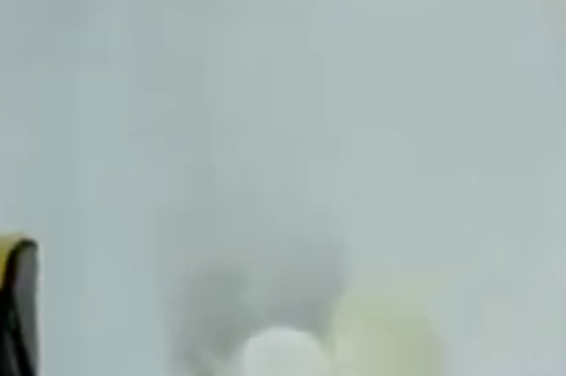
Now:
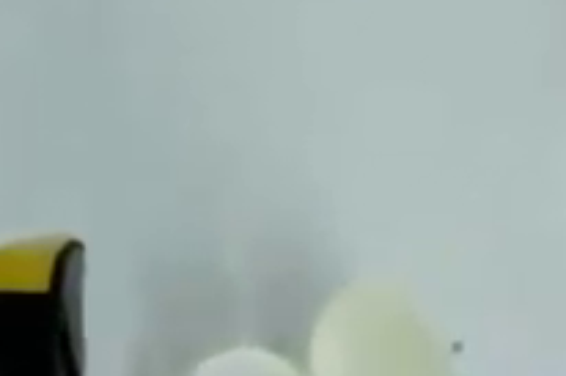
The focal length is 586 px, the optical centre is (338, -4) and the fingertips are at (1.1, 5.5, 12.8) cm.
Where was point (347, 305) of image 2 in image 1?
[350, 308]
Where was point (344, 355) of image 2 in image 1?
[353, 343]
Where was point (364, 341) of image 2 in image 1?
[370, 338]
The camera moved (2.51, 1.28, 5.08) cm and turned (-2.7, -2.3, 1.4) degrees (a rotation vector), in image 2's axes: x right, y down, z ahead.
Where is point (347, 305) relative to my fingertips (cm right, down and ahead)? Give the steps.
In image 1: (350, 308)
Lens distortion: too large to triangulate
Depth by eye ≈ 22.6 cm
Right of the camera ≈ 0.3 cm
Down from the camera ≈ 13.2 cm
Offset = (right, down, depth) − fingertips = (0.3, 13.2, 22.6) − (1.1, 5.5, 12.8) = (-0.8, 7.7, 9.8) cm
Would closing now pinch that exact spot? no
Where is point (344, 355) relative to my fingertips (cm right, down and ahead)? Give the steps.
In image 1: (353, 343)
Lens distortion: too large to triangulate
Depth by eye ≈ 20.9 cm
Right of the camera ≈ 0.2 cm
Down from the camera ≈ 14.8 cm
Offset = (right, down, depth) − fingertips = (0.2, 14.8, 20.9) − (1.1, 5.5, 12.8) = (-0.9, 9.3, 8.1) cm
Would closing now pinch that exact spot? no
